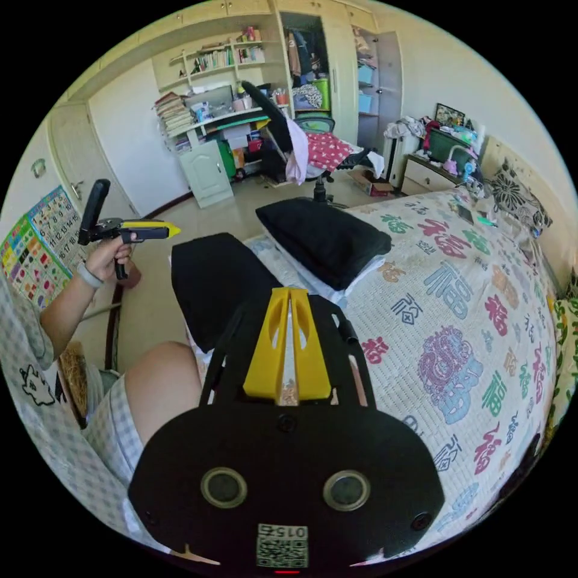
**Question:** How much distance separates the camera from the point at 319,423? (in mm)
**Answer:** about 45 millimetres

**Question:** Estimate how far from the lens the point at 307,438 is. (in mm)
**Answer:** about 41 millimetres

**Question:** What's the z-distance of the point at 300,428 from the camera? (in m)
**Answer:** about 0.043 metres

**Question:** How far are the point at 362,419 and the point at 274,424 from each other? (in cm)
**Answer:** about 2.9 centimetres

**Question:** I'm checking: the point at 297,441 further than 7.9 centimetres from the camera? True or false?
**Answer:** false

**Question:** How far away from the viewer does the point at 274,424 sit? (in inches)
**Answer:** about 1.8 inches

